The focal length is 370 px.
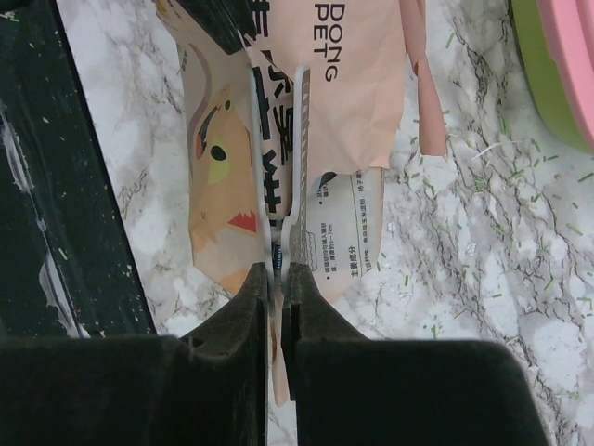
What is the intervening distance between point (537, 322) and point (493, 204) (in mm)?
110

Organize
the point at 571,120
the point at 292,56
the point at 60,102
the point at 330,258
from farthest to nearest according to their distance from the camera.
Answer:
1. the point at 60,102
2. the point at 571,120
3. the point at 330,258
4. the point at 292,56

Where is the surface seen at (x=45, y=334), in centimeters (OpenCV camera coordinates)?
(-22.0, 9.5, 31.3)

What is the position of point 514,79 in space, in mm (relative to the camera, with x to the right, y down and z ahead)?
(167, -112, 279)

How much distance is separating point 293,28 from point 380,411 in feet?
0.45

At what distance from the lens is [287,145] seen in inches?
5.40

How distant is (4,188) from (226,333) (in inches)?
12.39

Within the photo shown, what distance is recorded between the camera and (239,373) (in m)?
0.07

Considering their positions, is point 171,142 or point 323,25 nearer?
point 323,25

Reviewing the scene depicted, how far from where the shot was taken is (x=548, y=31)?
0.20 m

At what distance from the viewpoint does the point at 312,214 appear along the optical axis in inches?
8.05

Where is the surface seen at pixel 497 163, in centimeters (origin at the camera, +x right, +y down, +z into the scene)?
(15.7, -4.9, 28.8)

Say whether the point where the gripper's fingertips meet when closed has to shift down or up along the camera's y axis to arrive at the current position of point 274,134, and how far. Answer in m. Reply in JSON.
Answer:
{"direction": "up", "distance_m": 0.051}

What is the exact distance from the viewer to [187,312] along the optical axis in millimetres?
310

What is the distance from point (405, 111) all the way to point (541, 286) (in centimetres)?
18.4

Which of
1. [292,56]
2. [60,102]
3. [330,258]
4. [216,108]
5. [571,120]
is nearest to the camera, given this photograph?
[292,56]

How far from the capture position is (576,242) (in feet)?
0.97

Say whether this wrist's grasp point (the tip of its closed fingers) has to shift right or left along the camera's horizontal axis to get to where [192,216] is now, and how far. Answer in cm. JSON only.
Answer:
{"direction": "left", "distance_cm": 5.3}

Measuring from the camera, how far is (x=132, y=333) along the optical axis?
31.5 cm

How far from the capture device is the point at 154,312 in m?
0.31

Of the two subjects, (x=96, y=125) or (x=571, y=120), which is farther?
(x=96, y=125)

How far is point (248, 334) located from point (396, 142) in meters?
0.24

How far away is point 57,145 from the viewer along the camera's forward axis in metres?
0.29

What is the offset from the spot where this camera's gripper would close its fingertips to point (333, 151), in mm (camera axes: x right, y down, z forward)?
(24, -54, 29)

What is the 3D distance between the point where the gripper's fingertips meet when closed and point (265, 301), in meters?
0.03

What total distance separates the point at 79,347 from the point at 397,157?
0.28 m

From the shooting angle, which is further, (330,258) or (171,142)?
(171,142)
